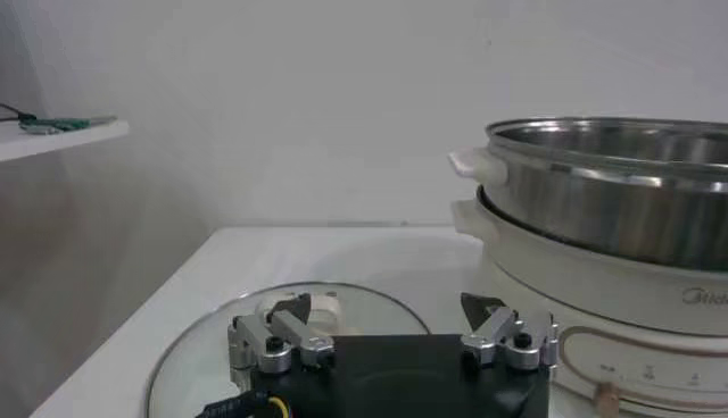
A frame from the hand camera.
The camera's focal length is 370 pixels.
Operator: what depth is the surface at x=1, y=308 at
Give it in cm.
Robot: Approximately 80.8cm.
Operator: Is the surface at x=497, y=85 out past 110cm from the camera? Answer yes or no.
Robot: no
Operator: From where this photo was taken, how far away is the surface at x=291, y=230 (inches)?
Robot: About 27.8in from the camera.
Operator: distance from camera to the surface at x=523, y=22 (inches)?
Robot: I'd estimate 23.5in.
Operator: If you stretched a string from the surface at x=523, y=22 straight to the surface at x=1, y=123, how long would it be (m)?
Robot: Around 0.803m.
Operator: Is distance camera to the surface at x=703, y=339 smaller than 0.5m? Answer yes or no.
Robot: yes
